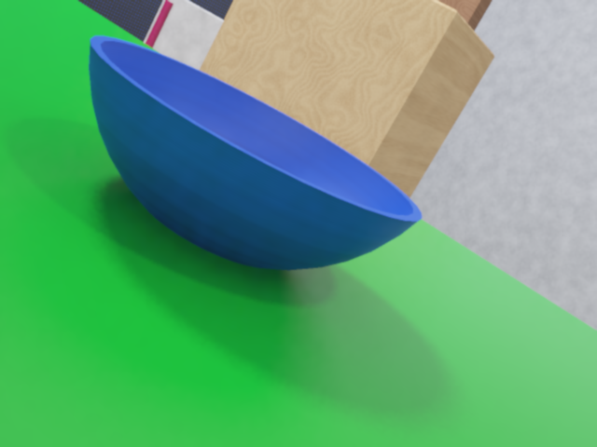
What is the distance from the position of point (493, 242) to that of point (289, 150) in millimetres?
3420

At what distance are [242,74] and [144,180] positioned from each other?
1248 mm

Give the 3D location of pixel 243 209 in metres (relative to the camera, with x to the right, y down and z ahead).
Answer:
(-0.013, -0.004, 0.175)

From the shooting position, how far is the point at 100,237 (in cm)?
17.4

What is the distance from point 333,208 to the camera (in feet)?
0.576

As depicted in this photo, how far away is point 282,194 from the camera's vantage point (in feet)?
0.562

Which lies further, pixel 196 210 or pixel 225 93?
pixel 225 93

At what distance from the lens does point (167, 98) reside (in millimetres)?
250

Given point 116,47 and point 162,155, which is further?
point 116,47

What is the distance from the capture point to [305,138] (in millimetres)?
269

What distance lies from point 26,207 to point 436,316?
0.510ft

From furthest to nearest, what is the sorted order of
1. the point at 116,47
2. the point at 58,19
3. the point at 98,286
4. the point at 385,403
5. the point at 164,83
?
1. the point at 58,19
2. the point at 164,83
3. the point at 116,47
4. the point at 385,403
5. the point at 98,286

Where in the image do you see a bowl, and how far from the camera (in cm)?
[229, 179], 17.0 cm

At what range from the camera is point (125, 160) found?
0.615ft

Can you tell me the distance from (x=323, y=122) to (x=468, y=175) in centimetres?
252.3

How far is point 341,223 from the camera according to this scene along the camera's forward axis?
180 millimetres

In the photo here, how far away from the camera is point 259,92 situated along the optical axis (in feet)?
4.539

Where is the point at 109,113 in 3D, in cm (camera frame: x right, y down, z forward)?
(-4.9, -2.8, 18.4)
